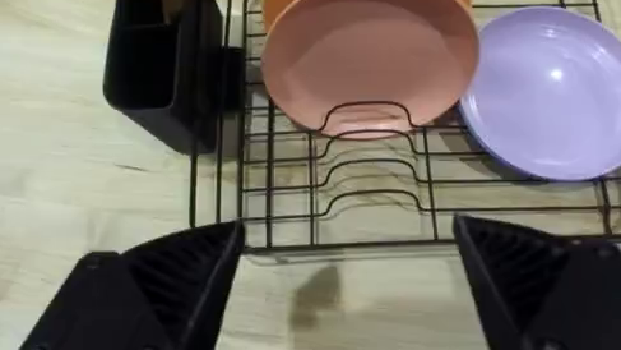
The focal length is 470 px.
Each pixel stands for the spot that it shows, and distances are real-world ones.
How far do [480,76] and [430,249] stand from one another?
17.2 centimetres

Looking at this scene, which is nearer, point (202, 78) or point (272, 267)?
point (202, 78)

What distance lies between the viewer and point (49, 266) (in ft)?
1.425

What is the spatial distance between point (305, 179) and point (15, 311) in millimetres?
279

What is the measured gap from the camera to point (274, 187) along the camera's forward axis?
1.446ft

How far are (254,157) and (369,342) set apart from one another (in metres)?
0.201

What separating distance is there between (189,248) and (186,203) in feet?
0.941

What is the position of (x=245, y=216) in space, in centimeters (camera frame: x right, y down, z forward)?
(-6.0, 3.9, 43.6)

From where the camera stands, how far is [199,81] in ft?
1.248

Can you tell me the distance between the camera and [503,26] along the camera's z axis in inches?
17.30

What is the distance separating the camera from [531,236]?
155 mm

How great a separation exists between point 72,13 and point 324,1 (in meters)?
0.321

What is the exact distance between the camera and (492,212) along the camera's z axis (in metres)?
0.423

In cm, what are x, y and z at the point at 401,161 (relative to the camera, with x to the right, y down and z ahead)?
(8.1, -1.2, 41.0)

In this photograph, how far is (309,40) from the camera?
1.236ft

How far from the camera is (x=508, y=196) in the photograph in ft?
1.406

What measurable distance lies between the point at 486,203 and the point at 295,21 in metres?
0.238

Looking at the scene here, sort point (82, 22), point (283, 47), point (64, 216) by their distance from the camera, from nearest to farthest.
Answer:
point (283, 47) < point (64, 216) < point (82, 22)

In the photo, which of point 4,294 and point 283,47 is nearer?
point 283,47

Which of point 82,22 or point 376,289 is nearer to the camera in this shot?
point 376,289

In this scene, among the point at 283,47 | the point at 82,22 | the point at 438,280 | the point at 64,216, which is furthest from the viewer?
the point at 82,22

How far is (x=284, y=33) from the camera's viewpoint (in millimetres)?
364

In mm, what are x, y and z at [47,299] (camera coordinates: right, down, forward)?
(-231, 110, 426)
